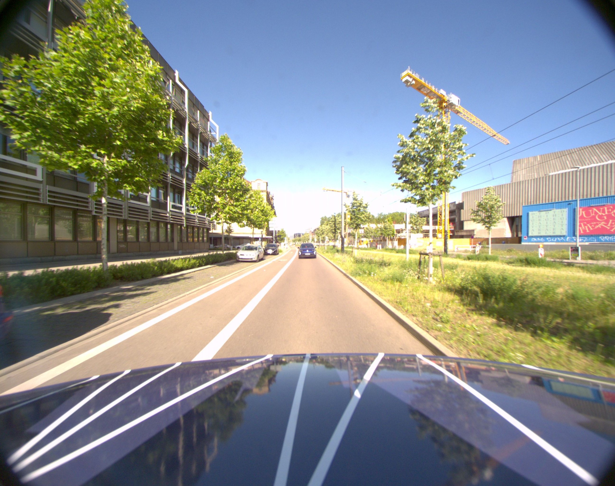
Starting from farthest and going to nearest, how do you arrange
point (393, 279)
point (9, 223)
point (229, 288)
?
point (9, 223), point (229, 288), point (393, 279)

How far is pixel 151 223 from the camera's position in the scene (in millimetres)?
21587

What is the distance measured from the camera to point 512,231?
5817 centimetres

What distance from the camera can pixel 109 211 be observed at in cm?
1683

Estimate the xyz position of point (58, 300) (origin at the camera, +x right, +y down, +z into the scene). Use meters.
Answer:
(-6.62, 1.46, 5.72)

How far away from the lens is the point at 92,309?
222 inches

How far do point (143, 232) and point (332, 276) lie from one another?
19.8 m

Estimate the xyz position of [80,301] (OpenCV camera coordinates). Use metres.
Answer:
(-6.41, 1.55, 6.06)

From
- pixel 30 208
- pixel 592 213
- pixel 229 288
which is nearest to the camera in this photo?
pixel 229 288

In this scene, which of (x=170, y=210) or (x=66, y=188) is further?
(x=170, y=210)

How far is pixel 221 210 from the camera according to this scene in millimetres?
18353

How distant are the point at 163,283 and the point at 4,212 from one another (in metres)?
11.1

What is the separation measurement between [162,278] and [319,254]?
65.0 ft

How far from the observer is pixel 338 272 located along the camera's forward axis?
11.8 m

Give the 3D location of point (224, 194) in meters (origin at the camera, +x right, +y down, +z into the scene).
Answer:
(-6.79, -4.11, 17.47)

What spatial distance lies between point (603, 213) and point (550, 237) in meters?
6.38

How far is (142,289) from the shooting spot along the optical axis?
7703mm

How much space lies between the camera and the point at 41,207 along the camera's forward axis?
41.9ft

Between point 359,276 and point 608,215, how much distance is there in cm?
4704

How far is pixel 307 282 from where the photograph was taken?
9041 millimetres

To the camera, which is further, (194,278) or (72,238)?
(72,238)

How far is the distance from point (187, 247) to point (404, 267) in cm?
2579

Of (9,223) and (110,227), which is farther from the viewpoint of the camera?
(110,227)
